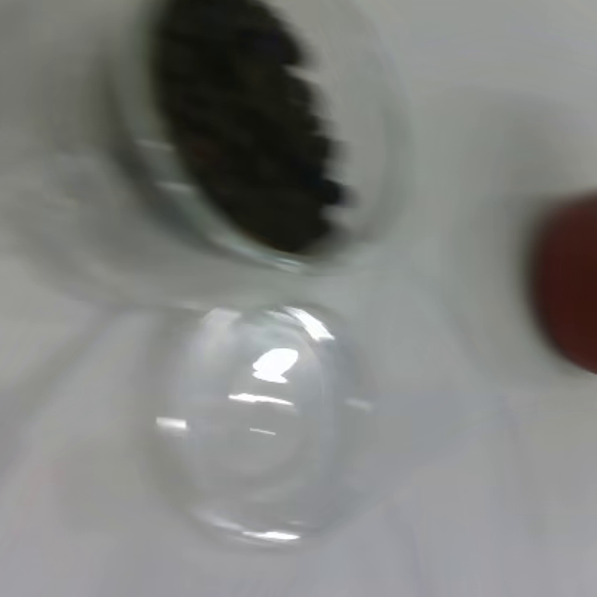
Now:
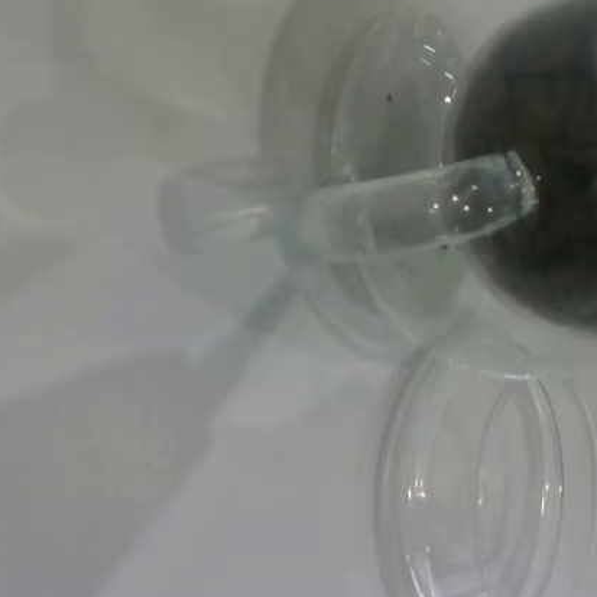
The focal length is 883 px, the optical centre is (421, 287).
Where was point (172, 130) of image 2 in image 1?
out of view
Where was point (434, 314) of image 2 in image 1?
[167, 281]
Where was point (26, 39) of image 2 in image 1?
out of view
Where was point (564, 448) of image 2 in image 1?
[368, 354]
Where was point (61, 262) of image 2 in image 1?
out of view
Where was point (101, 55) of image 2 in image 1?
out of view
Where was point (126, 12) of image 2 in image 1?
out of view
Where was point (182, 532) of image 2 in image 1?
out of view
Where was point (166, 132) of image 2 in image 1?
out of view
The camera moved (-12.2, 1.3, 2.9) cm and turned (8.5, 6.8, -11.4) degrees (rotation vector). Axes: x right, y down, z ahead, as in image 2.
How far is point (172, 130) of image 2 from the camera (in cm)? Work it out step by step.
Same point in image 1: out of view, so can't triangulate
Estimated depth ~ 18.0 cm
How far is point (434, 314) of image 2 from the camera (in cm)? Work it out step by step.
Same point in image 1: (167, 281)
Lens distortion: small
With the camera's turn undone = (167, 281) rotated by (-8.5, -6.8, 11.4) degrees = (41, 351)
Shift in x = 41 - 434 = -393 px
Pixels from centre = 41 - 421 = -380 px
Depth = (focal length * move right - pixels from centre * move ahead) / shift = (883 * (-12.2) - (-380) * 2.9) / (-393) = (-10772.6 - (-1102)) / (-393) = -9670.6 / (-393) = 24.6 cm
